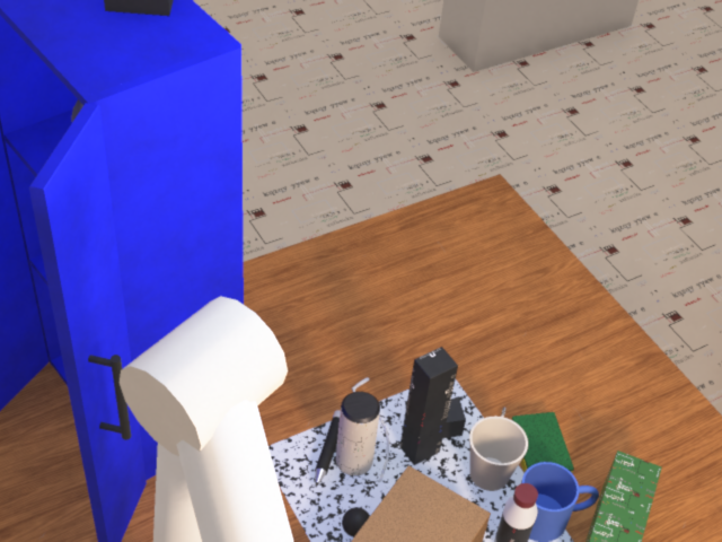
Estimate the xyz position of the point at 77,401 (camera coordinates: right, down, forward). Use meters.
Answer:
(-0.304, 0.140, 1.213)

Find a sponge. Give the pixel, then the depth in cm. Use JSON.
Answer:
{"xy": [543, 440], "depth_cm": 161.1}

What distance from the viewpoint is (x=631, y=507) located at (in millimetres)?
1472

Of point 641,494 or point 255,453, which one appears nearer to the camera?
point 255,453

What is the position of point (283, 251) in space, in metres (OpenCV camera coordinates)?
(-0.129, -0.033, 1.873)

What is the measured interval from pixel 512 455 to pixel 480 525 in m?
0.154

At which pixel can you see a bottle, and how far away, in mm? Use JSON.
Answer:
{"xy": [518, 515], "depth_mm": 1437}

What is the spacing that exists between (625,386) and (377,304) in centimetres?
41.2

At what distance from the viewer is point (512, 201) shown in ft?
6.554

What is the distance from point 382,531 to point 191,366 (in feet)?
2.069

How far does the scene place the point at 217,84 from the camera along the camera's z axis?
1.162 metres

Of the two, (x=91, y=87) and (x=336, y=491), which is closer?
(x=91, y=87)

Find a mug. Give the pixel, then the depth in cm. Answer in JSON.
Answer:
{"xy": [555, 496], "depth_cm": 156.4}

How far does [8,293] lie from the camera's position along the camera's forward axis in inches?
59.48

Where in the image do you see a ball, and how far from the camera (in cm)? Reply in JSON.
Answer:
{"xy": [354, 521], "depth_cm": 148.8}

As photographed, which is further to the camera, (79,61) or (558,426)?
(558,426)

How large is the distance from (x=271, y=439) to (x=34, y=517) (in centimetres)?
33.5

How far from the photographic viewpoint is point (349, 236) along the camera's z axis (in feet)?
6.258

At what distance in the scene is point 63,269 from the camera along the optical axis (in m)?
1.074

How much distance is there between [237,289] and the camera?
1.410 m

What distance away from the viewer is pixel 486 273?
1870 millimetres
